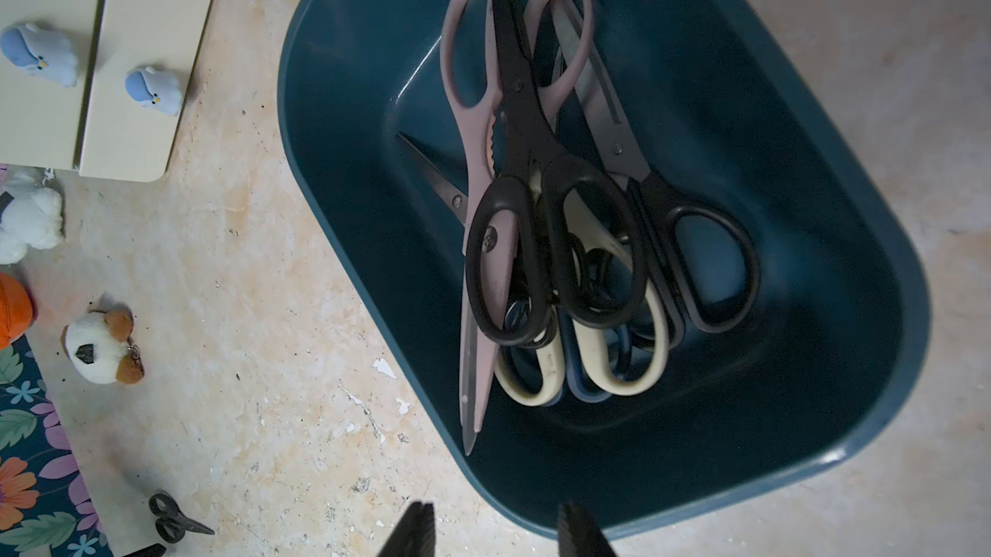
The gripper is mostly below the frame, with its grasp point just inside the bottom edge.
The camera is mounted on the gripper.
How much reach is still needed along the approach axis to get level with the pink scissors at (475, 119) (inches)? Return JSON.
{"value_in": 5.0}
